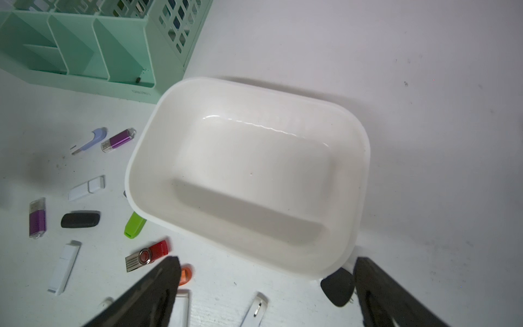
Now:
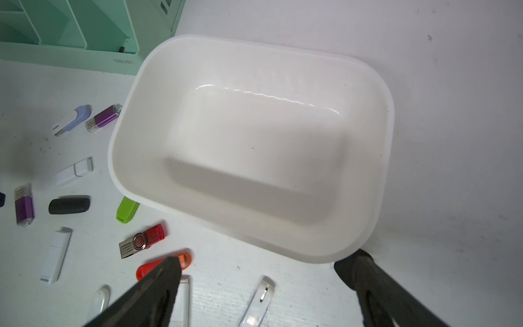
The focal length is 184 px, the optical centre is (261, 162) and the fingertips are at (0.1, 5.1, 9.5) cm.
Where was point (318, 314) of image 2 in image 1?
out of view
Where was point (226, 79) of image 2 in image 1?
[230, 112]
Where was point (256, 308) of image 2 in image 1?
[250, 323]
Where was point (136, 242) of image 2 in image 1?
[142, 257]
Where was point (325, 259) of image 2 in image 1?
[314, 276]
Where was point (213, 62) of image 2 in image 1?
[220, 98]
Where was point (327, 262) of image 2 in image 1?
[315, 279]
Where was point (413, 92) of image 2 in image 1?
[392, 129]
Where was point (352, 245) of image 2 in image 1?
[335, 263]
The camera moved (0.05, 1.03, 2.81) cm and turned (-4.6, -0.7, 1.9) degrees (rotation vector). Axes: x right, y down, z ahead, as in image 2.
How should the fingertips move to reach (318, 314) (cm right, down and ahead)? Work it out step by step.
In image 1: out of view, so can't triangulate
Depth ≈ 17.9 cm
Right of the camera ≈ 5.6 cm
Down from the camera ≈ 13.8 cm
Offset = (right, down, depth) - fingertips = (5.6, 13.8, 17.9) - (0.1, 5.1, 9.5) = (5.5, 8.7, 8.4) cm
Would the fingertips close on that exact spot? no
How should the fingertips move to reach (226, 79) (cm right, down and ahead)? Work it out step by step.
In image 1: (230, 112)
Lens distortion: small, but non-square pixels can throw off triangulation
Depth ≈ 23.3 cm
Right of the camera ≈ -4.4 cm
Down from the camera ≈ -9.9 cm
Offset = (right, down, depth) - fingertips = (-4.4, -9.9, 23.3) - (0.1, 5.1, 9.5) = (-4.5, -15.0, 13.8) cm
Would the fingertips close on that exact spot? no
